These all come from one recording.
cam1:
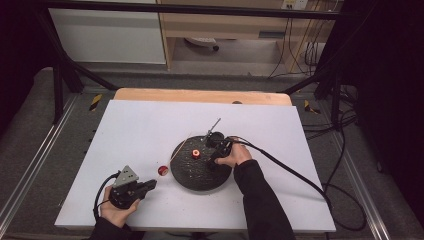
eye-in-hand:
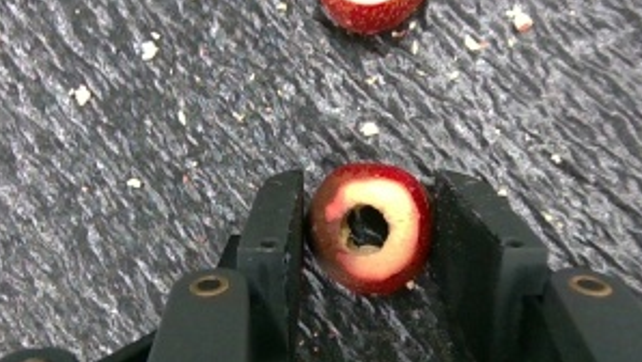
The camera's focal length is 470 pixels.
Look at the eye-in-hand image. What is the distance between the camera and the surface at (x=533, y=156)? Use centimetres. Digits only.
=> 10.9
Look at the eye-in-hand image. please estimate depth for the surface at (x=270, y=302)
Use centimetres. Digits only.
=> 7.1
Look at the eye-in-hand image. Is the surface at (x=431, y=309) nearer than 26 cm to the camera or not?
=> Yes
